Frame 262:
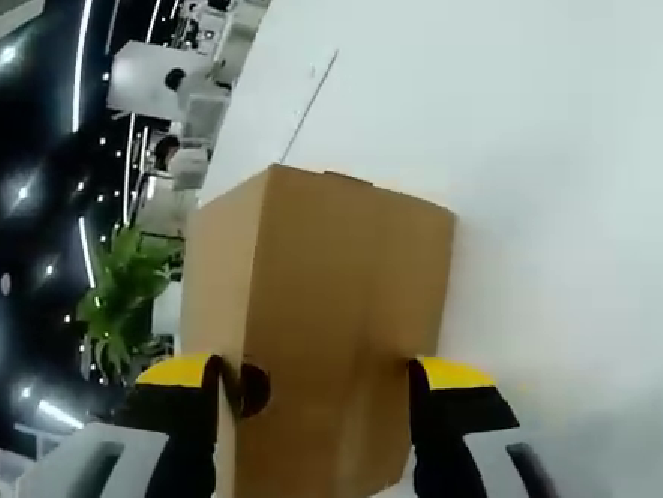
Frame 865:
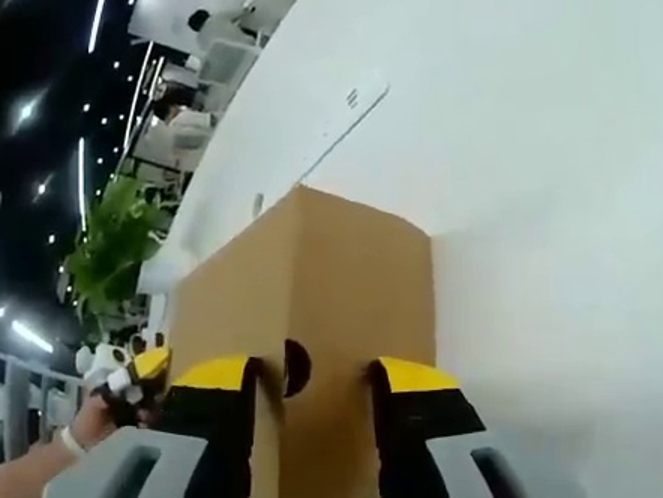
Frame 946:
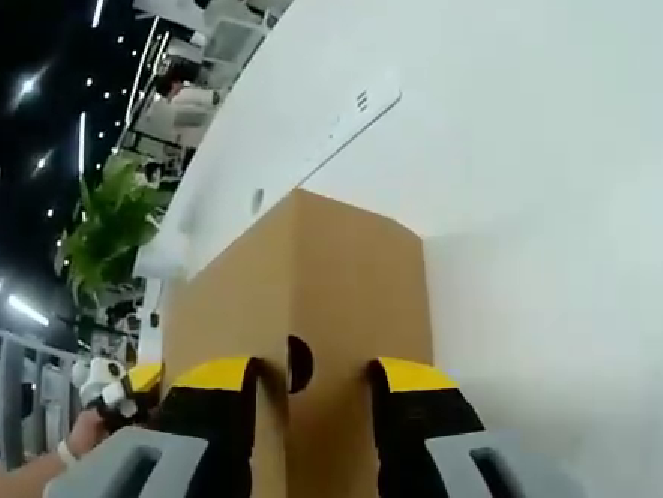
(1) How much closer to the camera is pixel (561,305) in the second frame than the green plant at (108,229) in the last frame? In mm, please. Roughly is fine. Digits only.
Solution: 477
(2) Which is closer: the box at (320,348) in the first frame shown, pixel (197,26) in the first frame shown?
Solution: box at (320,348) in the first frame shown
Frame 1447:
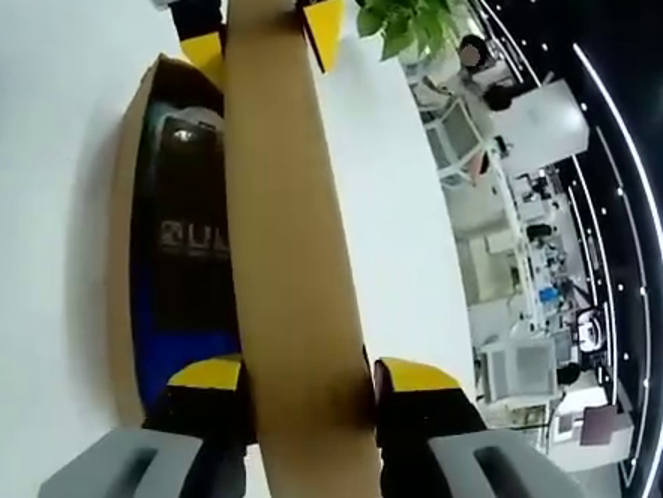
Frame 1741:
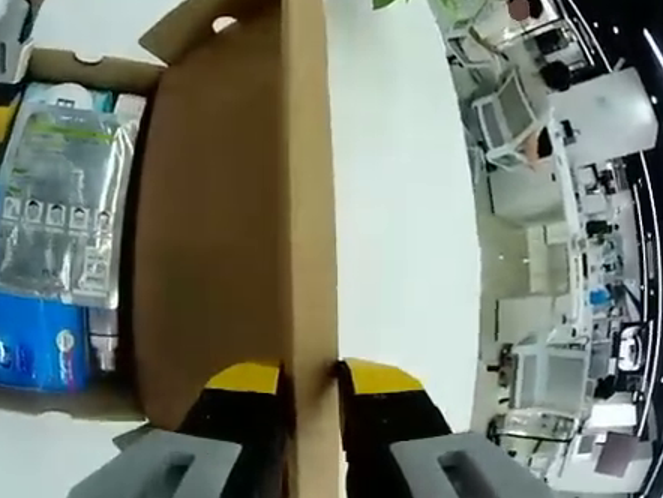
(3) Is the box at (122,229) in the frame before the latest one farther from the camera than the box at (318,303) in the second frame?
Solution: yes
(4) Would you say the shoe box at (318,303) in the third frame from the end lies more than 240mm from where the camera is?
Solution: no
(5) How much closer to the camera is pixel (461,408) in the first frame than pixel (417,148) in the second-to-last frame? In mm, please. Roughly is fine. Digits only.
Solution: 772
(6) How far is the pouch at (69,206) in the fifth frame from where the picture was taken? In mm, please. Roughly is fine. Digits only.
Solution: 180
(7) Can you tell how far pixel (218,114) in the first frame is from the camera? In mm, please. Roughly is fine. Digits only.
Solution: 2274
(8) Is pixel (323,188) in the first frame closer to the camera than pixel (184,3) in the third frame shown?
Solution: yes
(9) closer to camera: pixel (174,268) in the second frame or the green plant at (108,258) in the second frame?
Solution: green plant at (108,258) in the second frame
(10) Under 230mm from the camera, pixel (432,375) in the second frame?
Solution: yes
